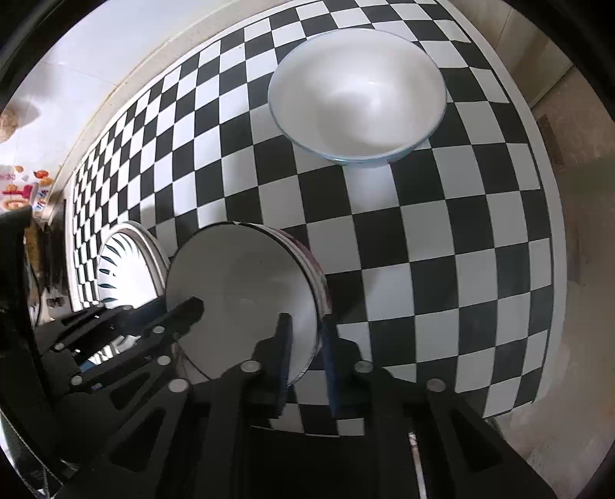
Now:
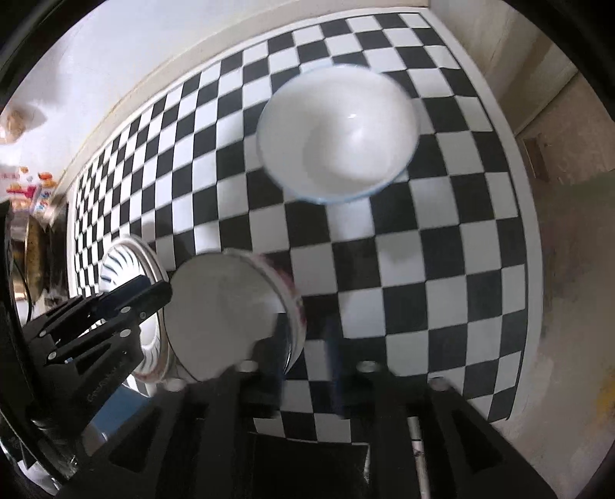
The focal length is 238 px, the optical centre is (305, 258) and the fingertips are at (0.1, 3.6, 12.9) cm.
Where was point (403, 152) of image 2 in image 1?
[430, 115]
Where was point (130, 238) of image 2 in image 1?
[128, 224]
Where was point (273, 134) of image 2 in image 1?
[287, 97]
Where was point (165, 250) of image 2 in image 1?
[167, 235]
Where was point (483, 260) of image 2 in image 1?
[511, 233]
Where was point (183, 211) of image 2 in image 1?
[185, 190]
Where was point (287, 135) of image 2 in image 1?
[301, 99]
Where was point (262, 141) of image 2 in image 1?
[275, 107]
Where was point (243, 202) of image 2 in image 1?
[251, 176]
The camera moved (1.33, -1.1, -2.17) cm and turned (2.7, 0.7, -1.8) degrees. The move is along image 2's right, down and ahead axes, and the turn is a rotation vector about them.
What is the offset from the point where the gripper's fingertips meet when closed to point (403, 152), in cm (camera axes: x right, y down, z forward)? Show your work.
Same point in image 1: (430, 115)
Lens distortion: too large to triangulate
Depth ≈ 14.8 cm
Right of the camera ≈ 7.1 cm
Down from the camera ≈ -7.6 cm
Offset = (right, down, depth) − fingertips = (7.1, -7.6, 14.8) − (0.1, 3.6, 12.9) = (7.0, -11.2, 1.9) cm
Between the fingers? no
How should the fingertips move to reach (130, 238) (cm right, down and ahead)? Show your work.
Same point in image 1: (128, 224)
Lens distortion: too large to triangulate
Depth ≈ 24.7 cm
Right of the camera ≈ -22.7 cm
Down from the camera ≈ -2.6 cm
Offset = (right, down, depth) − fingertips = (-22.7, -2.6, 24.7) − (0.1, 3.6, 12.9) = (-22.8, -6.2, 11.8) cm
Between the fingers? no
